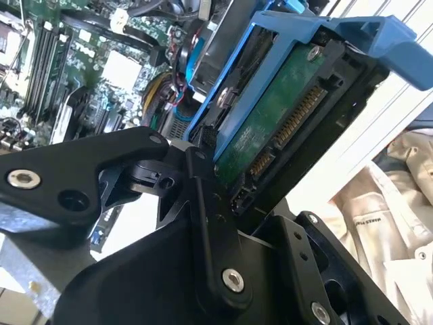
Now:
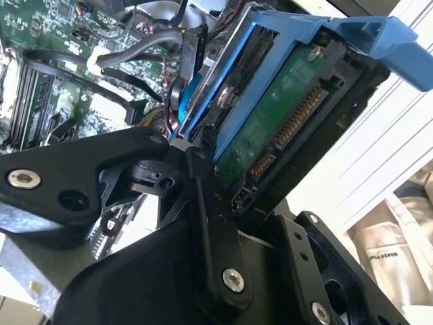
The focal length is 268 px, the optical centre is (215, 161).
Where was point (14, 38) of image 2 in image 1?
[32, 10]
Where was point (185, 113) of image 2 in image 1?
[191, 71]
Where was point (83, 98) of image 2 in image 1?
[95, 68]
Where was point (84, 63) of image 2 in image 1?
[107, 24]
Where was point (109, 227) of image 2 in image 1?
hidden
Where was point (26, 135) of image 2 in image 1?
[43, 102]
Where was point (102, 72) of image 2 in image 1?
[123, 31]
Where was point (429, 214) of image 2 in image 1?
[411, 185]
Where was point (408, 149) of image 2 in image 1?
[387, 115]
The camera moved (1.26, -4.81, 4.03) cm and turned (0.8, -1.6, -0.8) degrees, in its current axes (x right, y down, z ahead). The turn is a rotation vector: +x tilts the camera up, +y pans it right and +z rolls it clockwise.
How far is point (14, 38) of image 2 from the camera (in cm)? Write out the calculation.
Same point in image 1: (32, 10)
Lens distortion: small
Corrected for the turn = (32, 10) rotated by (-0.8, 1.6, 0.8) degrees = (46, 15)
Parallax in x = 46 − 14 = 32 px
Pixels from centre = 46 − 215 = -169 px
Depth = (focal length × move right − pixels from centre × move ahead) / parallax = (268 × 1.26 − (-169) × 4.03) / 32 = (337.68 − (-681.07)) / 32 = 1018.75 / 32 = 31.8 cm
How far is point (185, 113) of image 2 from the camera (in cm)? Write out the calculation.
Same point in image 1: (191, 71)
Lens distortion: small
Corrected for the turn = (191, 71) rotated by (-0.8, 1.6, 0.8) degrees = (200, 75)
Parallax in y = 75 − 113 = -38 px
Pixels from centre = 75 − 161 = -86 px
Depth = (focal length × move down − pixels from centre × move ahead) / parallax = (268 × (-4.81) − (-86) × 4.03) / (-38) = (-1289.08 − (-346.58)) / (-38) = -942.5 / (-38) = 24.8 cm
